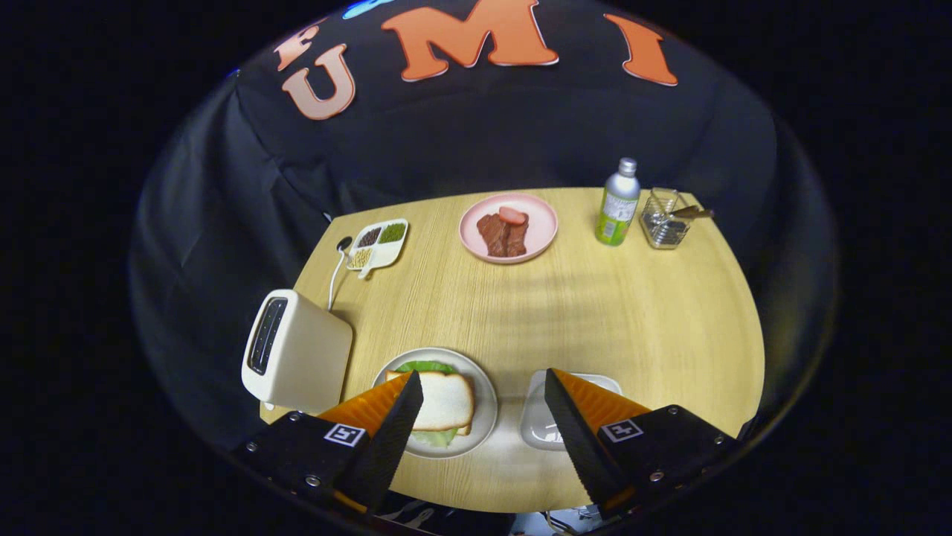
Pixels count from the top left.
For horizontal centring in the image, the cream toaster has to move to the right.
Horizontal move in the image needed to bring the leafy greens to the green bottle: right.
Along the camera's depth axis, the leafy greens relative to the pink plate at x=543, y=223 is closer.
For the green bottle versus the leafy greens in the camera frame, the vertical direction is up.
